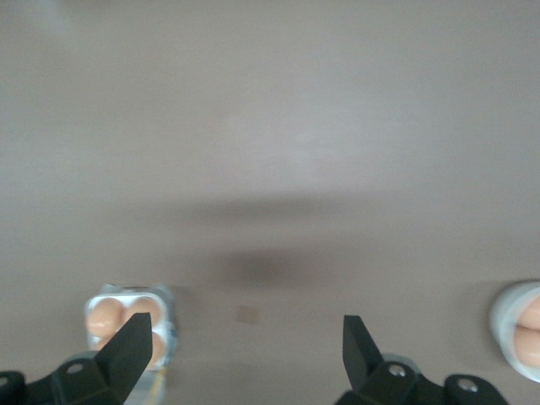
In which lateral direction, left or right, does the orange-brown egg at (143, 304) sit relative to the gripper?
Left
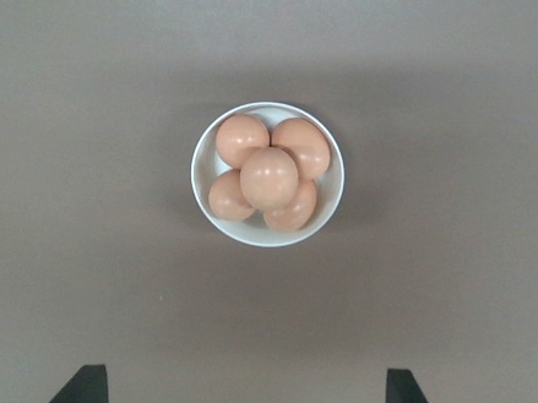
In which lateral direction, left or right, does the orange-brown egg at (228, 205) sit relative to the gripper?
Left
